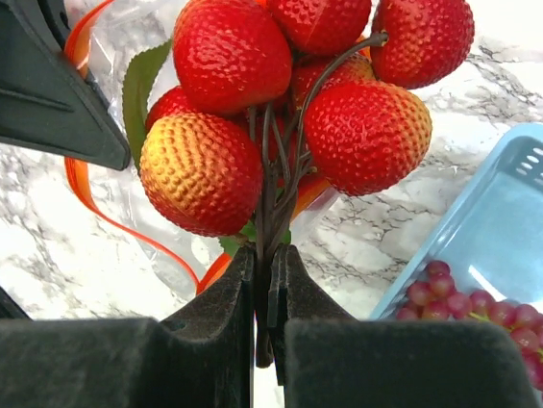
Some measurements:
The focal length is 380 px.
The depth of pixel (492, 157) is 24.0 centimetres.
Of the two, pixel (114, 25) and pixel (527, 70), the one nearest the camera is pixel (527, 70).
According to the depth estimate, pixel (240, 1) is 11.1 centimetres from the camera.
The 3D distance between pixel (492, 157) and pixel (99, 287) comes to 43.5 centimetres.
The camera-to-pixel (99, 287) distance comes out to 46.1 centimetres.
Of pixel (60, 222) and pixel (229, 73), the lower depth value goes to pixel (229, 73).
